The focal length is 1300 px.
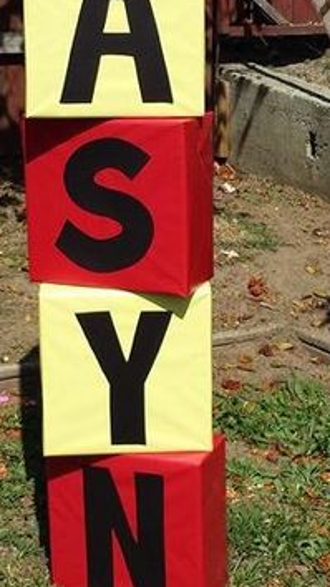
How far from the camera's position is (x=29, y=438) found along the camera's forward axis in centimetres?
500

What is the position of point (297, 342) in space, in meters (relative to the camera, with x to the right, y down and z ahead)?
(0.60, 0.22, 5.94)

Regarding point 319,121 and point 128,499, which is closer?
point 128,499

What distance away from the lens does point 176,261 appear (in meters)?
3.62

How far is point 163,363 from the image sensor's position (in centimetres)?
373

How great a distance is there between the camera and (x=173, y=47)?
137 inches

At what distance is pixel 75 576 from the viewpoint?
3937 millimetres

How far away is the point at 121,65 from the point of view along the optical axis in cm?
351

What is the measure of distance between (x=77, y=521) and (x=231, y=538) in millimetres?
625

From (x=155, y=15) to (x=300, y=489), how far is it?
1886 millimetres

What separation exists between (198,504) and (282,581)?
1.59 ft

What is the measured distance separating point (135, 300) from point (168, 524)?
2.14 ft

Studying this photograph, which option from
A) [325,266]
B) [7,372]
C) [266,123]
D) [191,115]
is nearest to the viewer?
[191,115]

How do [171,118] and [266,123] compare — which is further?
[266,123]

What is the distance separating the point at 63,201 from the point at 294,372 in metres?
2.22

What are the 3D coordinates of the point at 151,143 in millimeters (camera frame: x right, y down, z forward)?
(-37, -415, 3573)

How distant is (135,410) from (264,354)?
2.12 metres

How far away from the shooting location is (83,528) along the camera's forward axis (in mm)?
3876

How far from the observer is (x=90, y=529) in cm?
387

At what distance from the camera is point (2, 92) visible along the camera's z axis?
799 cm

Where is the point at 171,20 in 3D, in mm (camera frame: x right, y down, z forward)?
(18, -736, 3469)

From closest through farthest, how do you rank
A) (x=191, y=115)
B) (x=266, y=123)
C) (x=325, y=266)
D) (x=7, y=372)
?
(x=191, y=115), (x=7, y=372), (x=325, y=266), (x=266, y=123)

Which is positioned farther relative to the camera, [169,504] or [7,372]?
[7,372]
